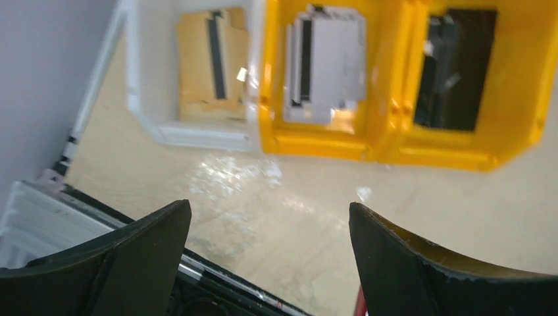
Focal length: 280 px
Teleop check — nudging the hand 30 cm forward, would it still be short of the white bin at x=154, y=14?
Options: Yes | No
No
Relative to my fingertips, how far to the side is the white bin at x=154, y=14?
Options: left: 11.5 cm | right: 11.5 cm
left: 11.5 cm
